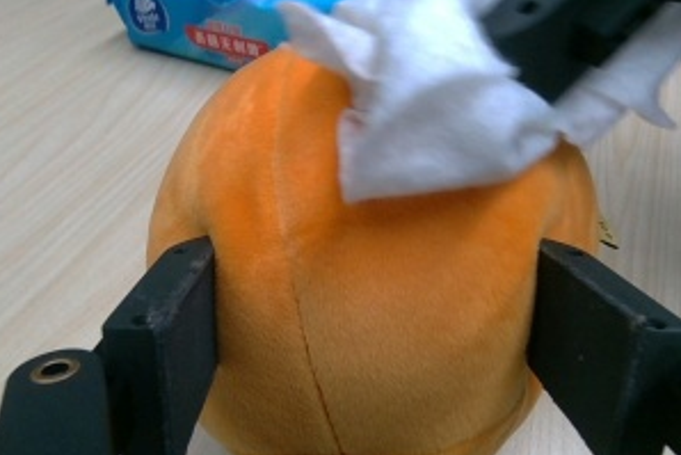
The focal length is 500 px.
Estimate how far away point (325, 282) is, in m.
0.079
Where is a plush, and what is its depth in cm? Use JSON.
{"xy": [375, 392], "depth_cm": 7.9}
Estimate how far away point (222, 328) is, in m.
0.086
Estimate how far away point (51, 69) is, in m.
0.338
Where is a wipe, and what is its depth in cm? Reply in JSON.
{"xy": [449, 126], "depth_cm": 8.0}
